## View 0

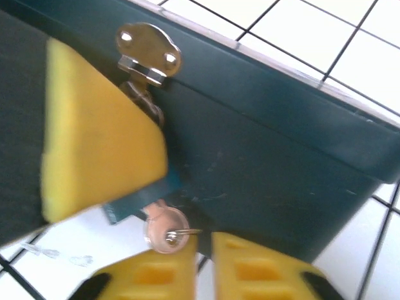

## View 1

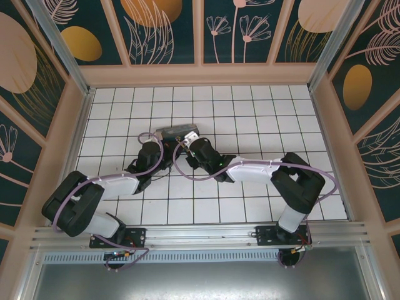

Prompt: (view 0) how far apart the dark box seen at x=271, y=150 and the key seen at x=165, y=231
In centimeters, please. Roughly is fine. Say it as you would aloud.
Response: four centimetres

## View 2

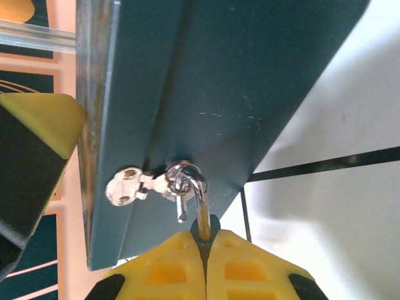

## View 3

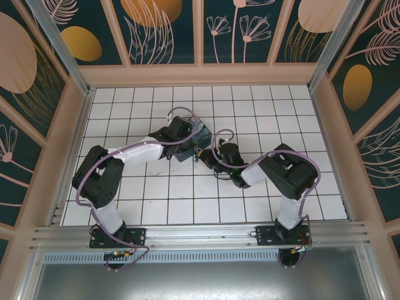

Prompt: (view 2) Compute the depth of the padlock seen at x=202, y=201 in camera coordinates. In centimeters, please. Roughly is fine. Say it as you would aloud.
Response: nine centimetres

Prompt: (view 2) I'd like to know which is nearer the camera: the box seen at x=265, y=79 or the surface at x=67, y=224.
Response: the box seen at x=265, y=79

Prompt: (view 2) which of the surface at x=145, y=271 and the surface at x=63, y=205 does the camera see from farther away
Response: the surface at x=63, y=205

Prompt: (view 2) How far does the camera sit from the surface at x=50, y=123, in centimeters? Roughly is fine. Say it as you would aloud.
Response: eleven centimetres

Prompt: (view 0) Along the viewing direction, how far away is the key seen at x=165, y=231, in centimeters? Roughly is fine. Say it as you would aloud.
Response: eight centimetres

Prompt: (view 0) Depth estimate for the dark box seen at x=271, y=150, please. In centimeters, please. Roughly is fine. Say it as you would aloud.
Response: eight centimetres

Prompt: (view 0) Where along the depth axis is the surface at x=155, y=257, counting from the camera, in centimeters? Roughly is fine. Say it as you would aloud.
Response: seven centimetres

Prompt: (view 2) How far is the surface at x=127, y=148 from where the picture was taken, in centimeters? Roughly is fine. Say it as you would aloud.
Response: eight centimetres

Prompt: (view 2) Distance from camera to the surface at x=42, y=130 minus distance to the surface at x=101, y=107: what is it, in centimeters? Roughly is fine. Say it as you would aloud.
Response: three centimetres

